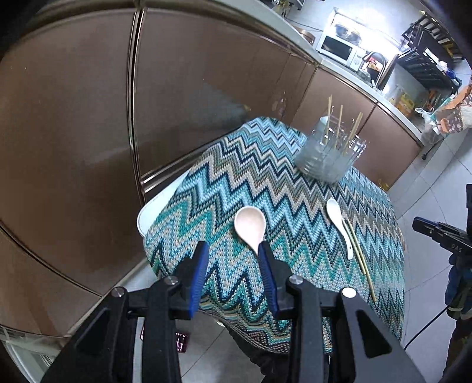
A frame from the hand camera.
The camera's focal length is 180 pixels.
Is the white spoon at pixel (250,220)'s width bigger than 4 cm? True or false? True.
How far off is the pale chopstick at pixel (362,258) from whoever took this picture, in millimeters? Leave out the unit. 286
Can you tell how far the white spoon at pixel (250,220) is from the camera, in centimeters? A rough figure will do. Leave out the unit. 26
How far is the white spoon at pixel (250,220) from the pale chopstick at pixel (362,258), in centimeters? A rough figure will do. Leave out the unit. 26
